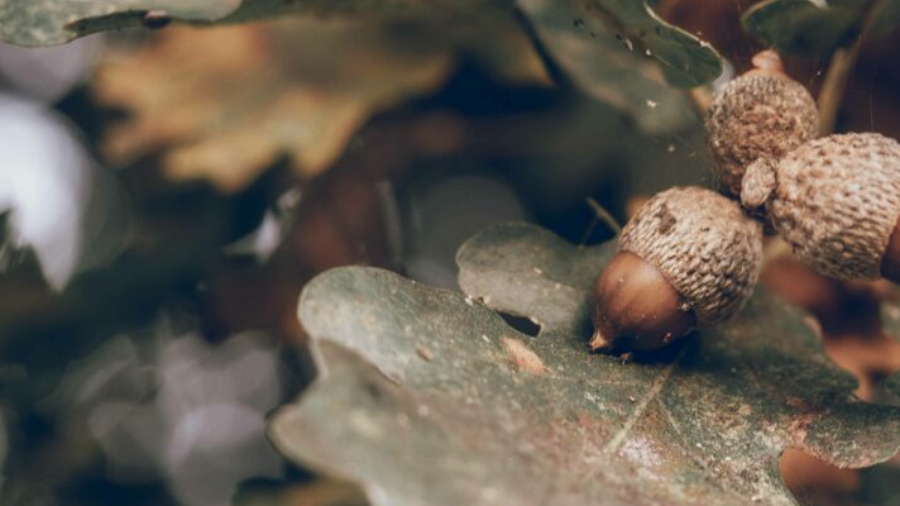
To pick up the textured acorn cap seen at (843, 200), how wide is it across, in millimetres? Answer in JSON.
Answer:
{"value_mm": 15}
